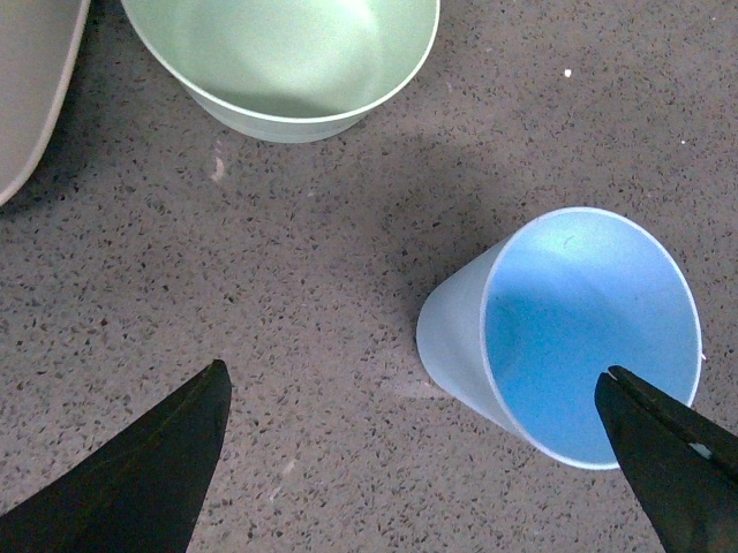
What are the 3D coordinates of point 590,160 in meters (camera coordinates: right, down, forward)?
(0.123, -0.068, 0.254)

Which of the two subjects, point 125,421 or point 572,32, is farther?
point 572,32

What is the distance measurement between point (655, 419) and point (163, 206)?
0.183 m

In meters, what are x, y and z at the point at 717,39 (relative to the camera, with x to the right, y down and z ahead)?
(0.228, -0.159, 0.298)

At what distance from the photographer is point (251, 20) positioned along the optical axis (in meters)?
0.209

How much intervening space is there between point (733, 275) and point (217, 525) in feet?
0.977

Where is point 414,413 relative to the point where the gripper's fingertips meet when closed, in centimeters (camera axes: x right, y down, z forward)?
(1.2, 3.6, 10.2)

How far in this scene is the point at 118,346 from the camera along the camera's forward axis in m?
0.178

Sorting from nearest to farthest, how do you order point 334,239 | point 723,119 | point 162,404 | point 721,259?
point 162,404 < point 334,239 < point 721,259 < point 723,119

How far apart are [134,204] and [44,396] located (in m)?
0.080

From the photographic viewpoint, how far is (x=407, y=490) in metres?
0.197

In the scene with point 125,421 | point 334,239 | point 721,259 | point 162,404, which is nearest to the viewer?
point 162,404

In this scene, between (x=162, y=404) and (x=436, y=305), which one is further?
(x=436, y=305)

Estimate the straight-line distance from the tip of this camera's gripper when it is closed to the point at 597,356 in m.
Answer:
0.101

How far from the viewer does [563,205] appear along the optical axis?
0.243m

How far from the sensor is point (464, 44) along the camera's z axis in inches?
9.66

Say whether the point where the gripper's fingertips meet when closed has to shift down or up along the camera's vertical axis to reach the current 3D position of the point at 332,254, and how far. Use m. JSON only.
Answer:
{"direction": "up", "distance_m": 0.034}

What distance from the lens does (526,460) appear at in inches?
8.37

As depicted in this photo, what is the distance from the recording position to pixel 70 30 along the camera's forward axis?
6.64 inches

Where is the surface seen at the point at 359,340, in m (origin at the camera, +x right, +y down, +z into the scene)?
(-0.004, 0.025, 0.203)

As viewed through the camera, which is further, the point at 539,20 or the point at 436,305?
the point at 539,20

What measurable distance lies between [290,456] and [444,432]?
68mm

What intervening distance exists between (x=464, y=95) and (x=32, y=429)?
0.241 m

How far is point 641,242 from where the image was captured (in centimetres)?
14.7

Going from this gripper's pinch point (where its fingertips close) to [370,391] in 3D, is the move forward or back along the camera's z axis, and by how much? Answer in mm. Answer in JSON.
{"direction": "forward", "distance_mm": 99}

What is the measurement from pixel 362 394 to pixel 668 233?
197mm

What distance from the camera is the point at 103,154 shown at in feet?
0.614
